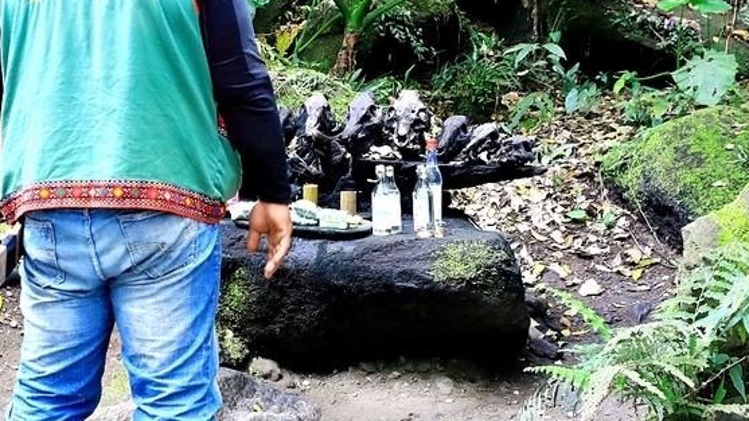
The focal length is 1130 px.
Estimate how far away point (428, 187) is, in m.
4.41
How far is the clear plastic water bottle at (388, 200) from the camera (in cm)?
441.8
